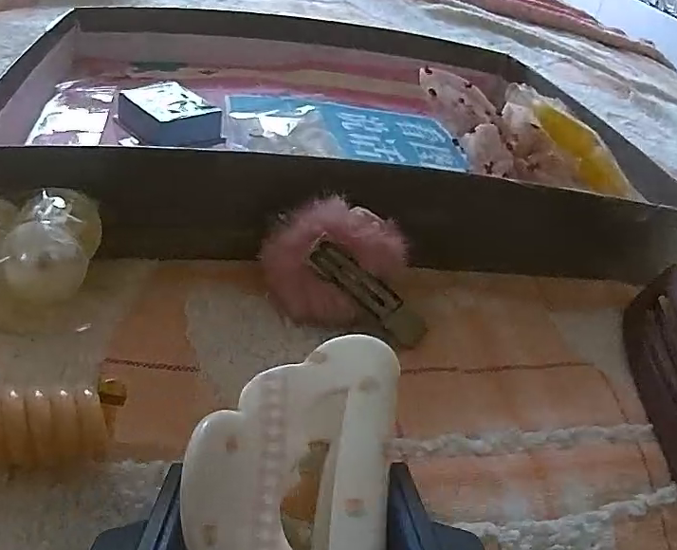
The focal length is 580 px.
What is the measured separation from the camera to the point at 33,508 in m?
0.102

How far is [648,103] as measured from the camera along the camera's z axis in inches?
21.85

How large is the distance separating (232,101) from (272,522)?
245mm

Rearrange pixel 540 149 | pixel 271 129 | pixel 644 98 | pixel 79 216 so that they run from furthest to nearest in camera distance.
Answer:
pixel 644 98 > pixel 540 149 > pixel 271 129 > pixel 79 216

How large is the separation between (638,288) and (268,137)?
17.2 centimetres

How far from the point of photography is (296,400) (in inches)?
4.33

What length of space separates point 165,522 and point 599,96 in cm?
59.0

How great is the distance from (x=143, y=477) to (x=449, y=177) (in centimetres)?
12.9

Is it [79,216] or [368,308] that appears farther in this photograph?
[368,308]

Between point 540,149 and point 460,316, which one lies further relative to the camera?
point 540,149

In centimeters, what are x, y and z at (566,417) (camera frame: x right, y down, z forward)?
(6.7, 4.0, 15.7)

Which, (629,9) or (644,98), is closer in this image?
(644,98)

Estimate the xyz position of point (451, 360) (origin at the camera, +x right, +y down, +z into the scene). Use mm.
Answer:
(34, 25, 169)

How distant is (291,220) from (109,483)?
8.7 centimetres

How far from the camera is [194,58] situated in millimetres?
353

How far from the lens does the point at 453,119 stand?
0.277 metres

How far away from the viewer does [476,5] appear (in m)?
0.845

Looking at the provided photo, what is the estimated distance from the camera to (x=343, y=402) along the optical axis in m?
0.111

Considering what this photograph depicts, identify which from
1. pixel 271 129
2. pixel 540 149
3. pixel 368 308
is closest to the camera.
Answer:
pixel 368 308

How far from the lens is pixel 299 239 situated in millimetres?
157

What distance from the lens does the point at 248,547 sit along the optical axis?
91mm

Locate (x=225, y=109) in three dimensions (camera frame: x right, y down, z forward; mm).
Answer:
(-56, -85, 287)

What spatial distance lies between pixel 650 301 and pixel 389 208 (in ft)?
0.351
